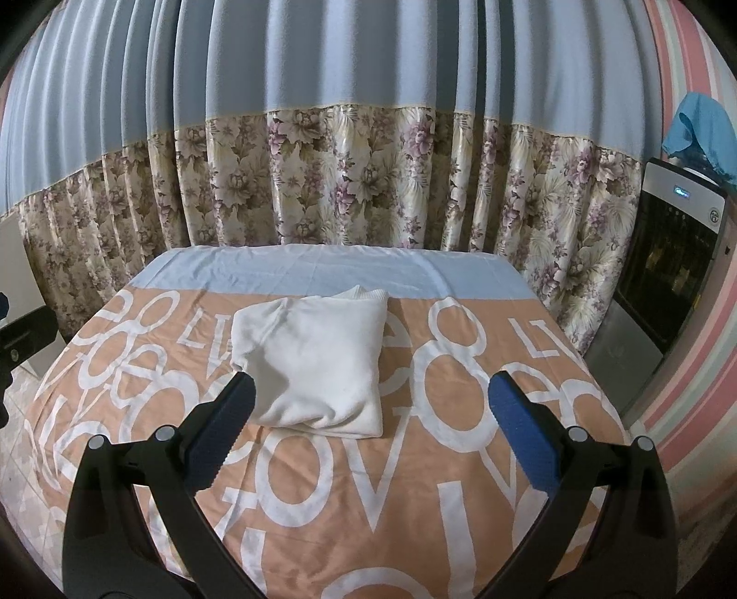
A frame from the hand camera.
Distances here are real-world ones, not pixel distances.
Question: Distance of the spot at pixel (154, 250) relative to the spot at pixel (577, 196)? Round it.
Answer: The distance is about 1.56 meters.

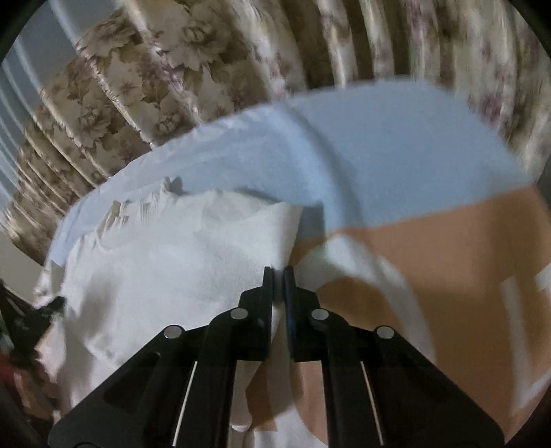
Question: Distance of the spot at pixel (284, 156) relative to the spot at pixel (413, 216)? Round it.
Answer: The distance is about 0.13 meters.

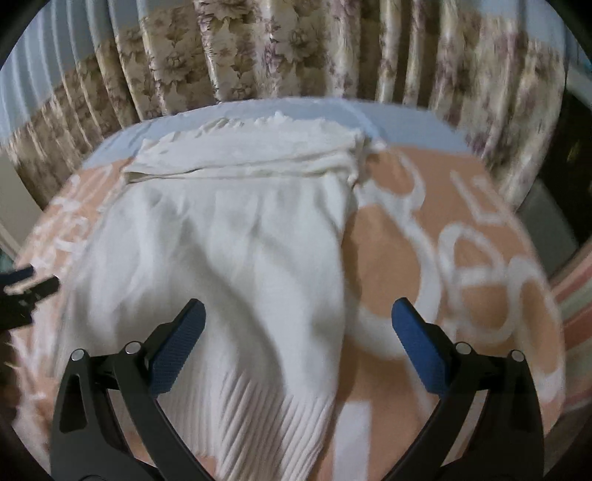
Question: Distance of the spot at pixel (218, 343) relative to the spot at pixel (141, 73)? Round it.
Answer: The distance is about 1.01 meters.

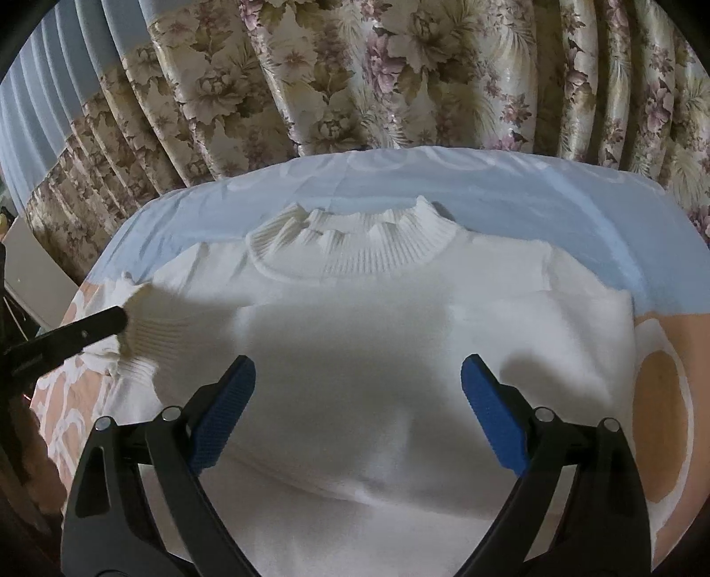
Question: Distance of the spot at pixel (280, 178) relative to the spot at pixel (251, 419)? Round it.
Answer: The distance is about 0.30 meters.

